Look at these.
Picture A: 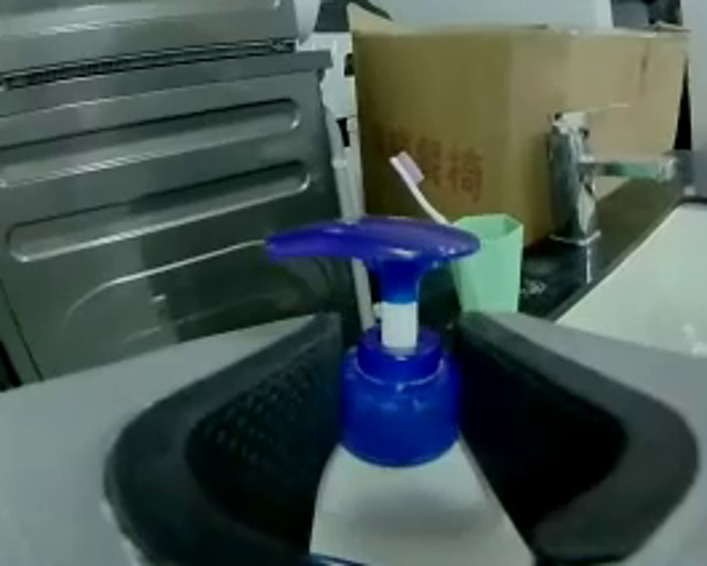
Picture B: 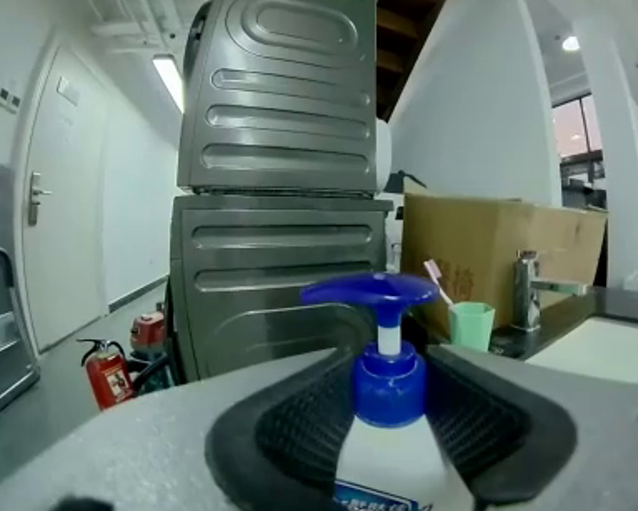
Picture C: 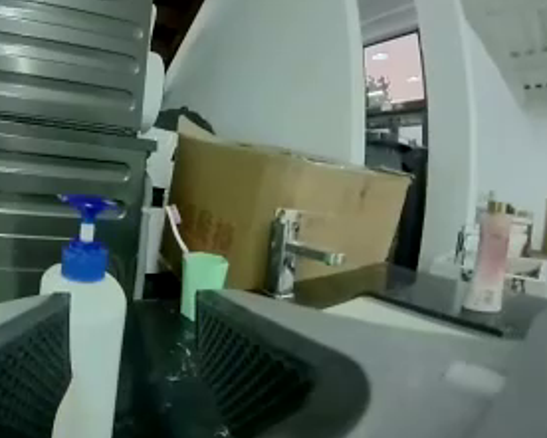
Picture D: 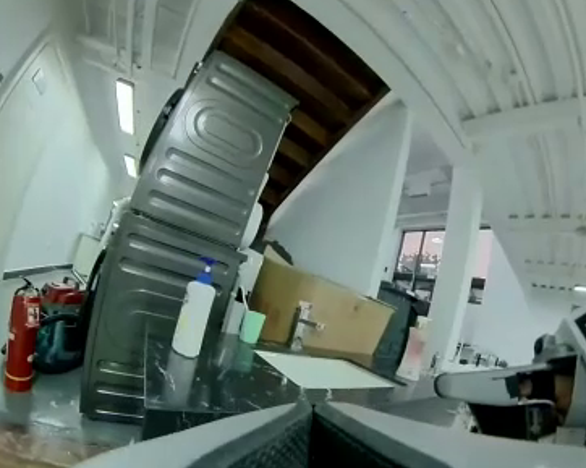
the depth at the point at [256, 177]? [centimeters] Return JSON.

{"answer_cm": 112.3}

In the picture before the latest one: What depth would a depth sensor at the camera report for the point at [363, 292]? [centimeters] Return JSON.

{"answer_cm": 74.6}

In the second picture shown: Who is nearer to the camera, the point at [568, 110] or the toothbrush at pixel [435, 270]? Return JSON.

{"answer": "toothbrush at pixel [435, 270]"}

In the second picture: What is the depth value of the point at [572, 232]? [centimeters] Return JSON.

{"answer_cm": 44.9}

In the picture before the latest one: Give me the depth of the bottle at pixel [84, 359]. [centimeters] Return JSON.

{"answer_cm": 15.1}

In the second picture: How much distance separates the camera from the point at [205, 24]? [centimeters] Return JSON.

{"answer_cm": 47.7}

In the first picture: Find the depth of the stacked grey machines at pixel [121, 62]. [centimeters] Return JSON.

{"answer_cm": 41.5}

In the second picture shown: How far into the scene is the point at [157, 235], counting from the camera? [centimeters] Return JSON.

{"answer_cm": 337.9}

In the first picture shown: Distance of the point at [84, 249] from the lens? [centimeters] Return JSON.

{"answer_cm": 48.4}

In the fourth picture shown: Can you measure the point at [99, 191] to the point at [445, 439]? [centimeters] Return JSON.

{"answer_cm": 496.8}

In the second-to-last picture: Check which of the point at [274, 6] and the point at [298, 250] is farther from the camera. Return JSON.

{"answer": "point at [274, 6]"}

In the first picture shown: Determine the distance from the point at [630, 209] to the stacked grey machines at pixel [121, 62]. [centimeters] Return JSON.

{"answer_cm": 73.9}

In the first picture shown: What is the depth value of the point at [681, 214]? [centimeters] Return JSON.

{"answer_cm": 49.2}

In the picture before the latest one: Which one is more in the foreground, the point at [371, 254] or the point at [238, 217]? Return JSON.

{"answer": "point at [238, 217]"}

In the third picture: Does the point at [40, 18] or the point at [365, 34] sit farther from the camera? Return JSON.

{"answer": "point at [365, 34]"}

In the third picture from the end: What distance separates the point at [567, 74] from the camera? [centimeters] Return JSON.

{"answer_cm": 211.1}

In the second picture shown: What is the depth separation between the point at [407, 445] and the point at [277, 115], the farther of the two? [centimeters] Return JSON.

{"answer_cm": 32.6}

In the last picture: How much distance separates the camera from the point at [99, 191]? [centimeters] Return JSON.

{"answer_cm": 365.2}

